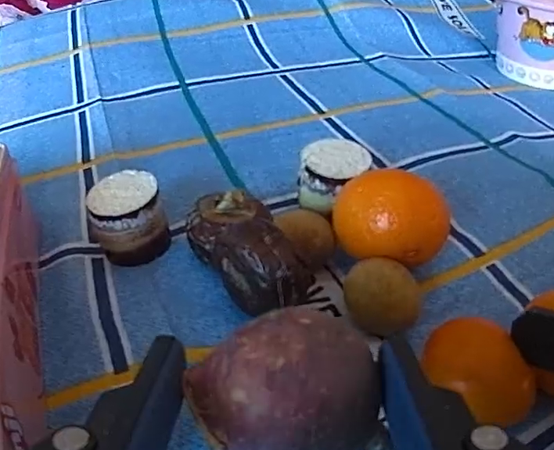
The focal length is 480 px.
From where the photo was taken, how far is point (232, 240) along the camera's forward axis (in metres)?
0.165

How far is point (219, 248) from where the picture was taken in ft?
0.560

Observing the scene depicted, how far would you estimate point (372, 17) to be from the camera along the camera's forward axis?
0.430 meters

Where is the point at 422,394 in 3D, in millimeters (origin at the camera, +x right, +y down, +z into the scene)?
(31, 36, 93)

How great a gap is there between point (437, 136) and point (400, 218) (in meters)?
0.135

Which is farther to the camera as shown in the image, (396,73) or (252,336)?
(396,73)

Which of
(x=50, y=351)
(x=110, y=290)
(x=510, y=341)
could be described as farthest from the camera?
(x=110, y=290)

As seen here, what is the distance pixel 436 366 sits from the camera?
0.133 meters

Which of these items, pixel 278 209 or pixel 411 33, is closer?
pixel 278 209

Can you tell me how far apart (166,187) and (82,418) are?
0.138 meters

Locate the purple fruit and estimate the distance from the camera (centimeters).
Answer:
[287,396], 9.9 centimeters

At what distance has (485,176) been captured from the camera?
0.807 feet

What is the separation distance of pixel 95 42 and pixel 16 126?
0.364 ft

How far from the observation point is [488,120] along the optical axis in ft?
0.995

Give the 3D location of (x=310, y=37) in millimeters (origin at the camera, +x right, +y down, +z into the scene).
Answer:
(30, -170, 410)

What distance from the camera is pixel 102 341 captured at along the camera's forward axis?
0.167 meters

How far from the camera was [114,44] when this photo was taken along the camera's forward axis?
1.220ft

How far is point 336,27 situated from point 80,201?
296 millimetres
